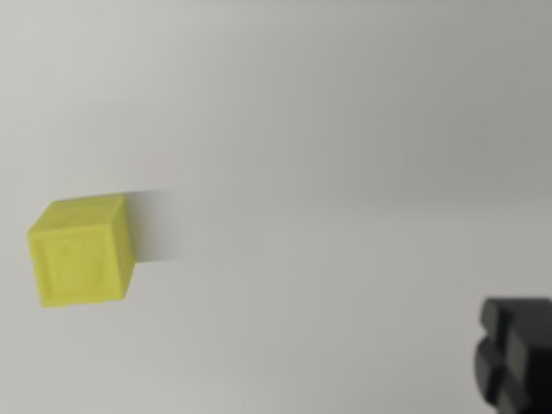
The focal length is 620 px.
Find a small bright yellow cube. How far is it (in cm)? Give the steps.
Position in the image: (83, 249)
Opposite edges: (74, 199), (90, 302)
Size in pixels = √((90 − 74)² + (302 − 199)²) = 104 px
True size ≈ 7.3 cm
Distance from the camera = focal length × true size ÷ size in pixels = 620 × 7.3 ÷ 104 = 43.5 cm
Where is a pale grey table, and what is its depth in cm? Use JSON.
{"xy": [329, 33], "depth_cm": 41.5}
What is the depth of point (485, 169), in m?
0.44
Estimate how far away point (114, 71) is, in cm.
42.0
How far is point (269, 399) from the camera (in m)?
0.49
